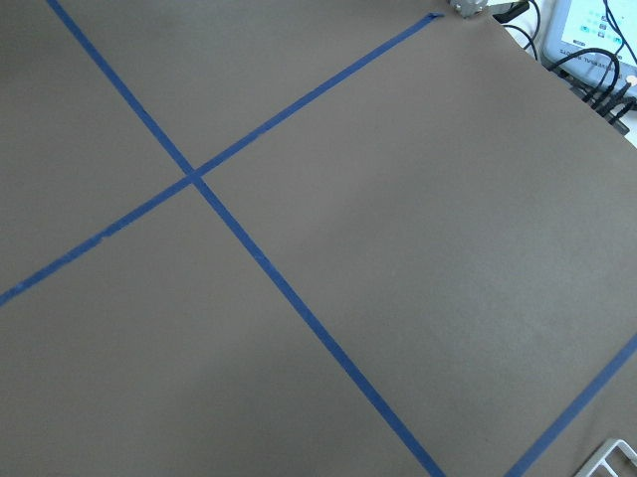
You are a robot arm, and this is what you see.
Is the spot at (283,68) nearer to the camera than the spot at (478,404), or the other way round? spot at (478,404)
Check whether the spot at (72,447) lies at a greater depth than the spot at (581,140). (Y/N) N
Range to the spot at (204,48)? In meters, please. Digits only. 0.517
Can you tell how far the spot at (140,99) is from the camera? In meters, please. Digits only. 0.489
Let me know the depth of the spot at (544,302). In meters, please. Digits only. 0.439
